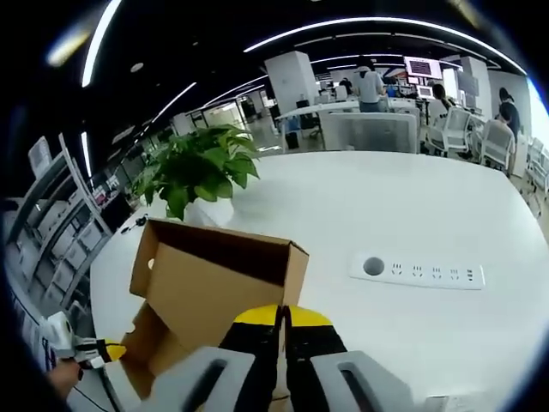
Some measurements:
Is the spot at pixel (417, 324) more in the foreground than the spot at pixel (171, 209)?
Yes.
Looking at this photo, is the spot at pixel (383, 196) or the spot at pixel (437, 239) farther from where the picture was taken?
spot at pixel (383, 196)
Depth reading at the spot at pixel (405, 118)? Use millimeters. Roughly is fine. Number only.
574
how far away is the spot at pixel (417, 324) from the spot at pixel (437, 239)
Use millimeters. Roughly is fine. Number only.
194
